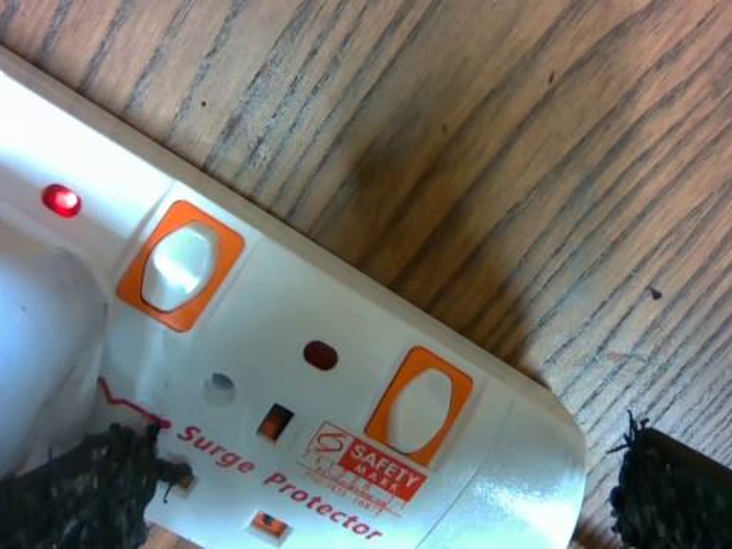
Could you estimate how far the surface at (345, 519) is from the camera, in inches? 4.1 inches
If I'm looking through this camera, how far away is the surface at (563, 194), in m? 0.112 meters
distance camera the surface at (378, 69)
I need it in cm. 10.7 centimeters
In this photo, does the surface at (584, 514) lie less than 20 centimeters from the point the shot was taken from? Yes
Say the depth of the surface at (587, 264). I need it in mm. 117 millimeters
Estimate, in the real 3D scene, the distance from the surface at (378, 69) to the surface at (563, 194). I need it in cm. 5.1 centimeters
